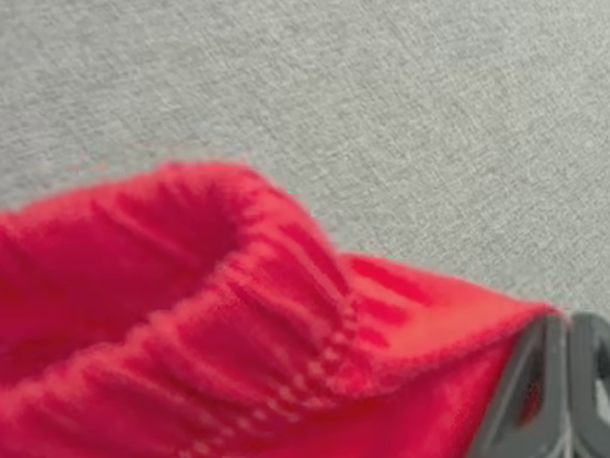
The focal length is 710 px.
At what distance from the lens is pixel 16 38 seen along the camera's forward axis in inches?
6.39

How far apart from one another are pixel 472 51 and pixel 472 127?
30 mm

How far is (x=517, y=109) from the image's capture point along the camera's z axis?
0.22 m

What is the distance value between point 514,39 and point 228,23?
98 millimetres

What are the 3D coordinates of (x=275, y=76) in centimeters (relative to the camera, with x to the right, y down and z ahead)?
(-0.6, -3.6, 18.4)

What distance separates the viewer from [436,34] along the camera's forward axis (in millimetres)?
217

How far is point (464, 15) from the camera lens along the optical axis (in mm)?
228

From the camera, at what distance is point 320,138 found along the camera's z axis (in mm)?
180

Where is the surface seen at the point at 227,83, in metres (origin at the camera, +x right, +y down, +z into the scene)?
(-0.016, -0.033, 0.177)

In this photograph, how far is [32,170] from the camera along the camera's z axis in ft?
0.49

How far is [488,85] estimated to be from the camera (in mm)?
216

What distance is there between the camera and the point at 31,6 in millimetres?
168

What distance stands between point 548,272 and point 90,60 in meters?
0.12

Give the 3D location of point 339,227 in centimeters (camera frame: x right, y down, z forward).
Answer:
(0.8, 0.0, 17.1)

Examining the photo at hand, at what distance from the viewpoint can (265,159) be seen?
0.563 ft
